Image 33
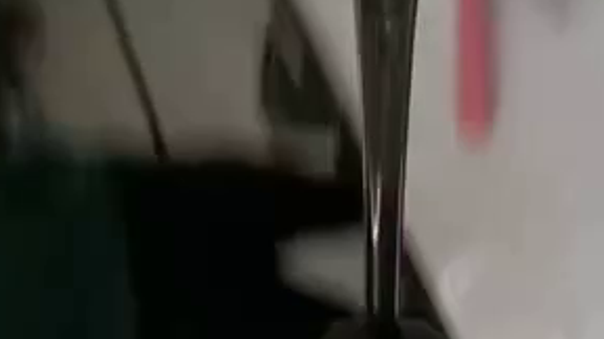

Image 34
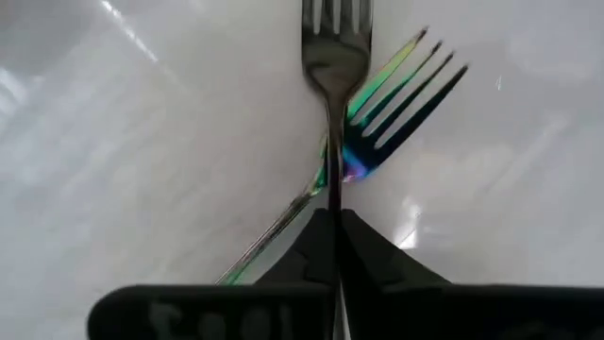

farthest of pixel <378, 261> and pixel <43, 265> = pixel <43, 265>
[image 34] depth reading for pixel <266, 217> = 9.8 cm
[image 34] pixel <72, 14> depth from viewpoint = 9.2 cm
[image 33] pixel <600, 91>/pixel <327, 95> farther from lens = pixel <327, 95>
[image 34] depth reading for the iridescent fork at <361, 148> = 10.1 cm
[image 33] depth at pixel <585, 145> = 32.2 cm
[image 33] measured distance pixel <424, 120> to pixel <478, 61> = 5.1 cm
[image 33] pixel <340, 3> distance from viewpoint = 45.7 cm
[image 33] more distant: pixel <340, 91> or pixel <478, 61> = pixel <340, 91>
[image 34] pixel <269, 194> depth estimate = 9.8 cm
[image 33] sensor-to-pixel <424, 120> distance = 40.6 cm
